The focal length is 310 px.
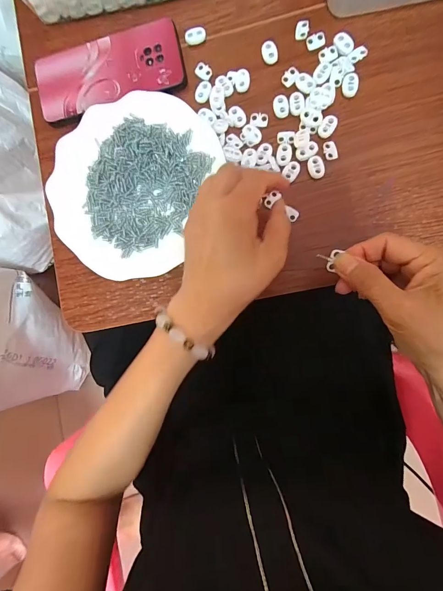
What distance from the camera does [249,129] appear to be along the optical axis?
1.077ft

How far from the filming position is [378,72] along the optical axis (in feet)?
1.043

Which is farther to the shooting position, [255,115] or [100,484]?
[255,115]

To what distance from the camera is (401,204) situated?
314mm

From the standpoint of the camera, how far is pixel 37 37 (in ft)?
1.211

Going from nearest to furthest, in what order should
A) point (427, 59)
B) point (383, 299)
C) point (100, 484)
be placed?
point (383, 299) < point (100, 484) < point (427, 59)

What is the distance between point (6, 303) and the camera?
0.663 metres

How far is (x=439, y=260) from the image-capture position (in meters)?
0.224

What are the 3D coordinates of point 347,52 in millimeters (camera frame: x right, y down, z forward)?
(128, -246, 320)

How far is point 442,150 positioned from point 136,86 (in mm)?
321

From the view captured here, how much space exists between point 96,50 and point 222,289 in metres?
0.320

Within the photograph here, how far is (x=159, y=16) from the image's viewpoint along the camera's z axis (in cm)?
34.9

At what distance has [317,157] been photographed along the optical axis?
0.318 metres

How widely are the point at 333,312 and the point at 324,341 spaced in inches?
1.57

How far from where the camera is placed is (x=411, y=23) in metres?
0.316

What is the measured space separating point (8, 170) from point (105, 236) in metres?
0.386

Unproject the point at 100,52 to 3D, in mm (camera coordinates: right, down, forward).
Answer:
(-134, -267, 346)

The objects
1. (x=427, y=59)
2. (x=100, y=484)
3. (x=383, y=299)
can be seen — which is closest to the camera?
(x=383, y=299)

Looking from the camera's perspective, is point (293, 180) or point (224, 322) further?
point (293, 180)

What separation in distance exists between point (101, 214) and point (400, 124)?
32.1 cm

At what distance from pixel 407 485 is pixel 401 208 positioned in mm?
361

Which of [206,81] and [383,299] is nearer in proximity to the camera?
[383,299]

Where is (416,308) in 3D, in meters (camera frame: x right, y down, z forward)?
(0.137, 0.009, 0.220)
